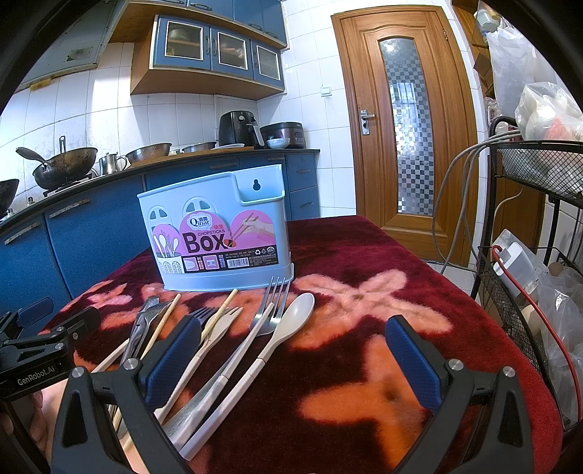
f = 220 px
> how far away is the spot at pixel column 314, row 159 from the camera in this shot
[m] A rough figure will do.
1.55 metres
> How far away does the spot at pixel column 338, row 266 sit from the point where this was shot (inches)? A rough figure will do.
12 inches
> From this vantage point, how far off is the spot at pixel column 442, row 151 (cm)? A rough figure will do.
107 centimetres
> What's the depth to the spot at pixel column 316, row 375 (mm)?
133 millimetres
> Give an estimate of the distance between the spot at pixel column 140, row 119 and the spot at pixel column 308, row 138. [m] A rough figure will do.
1.19 metres
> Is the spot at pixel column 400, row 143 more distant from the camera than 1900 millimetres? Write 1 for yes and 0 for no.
0
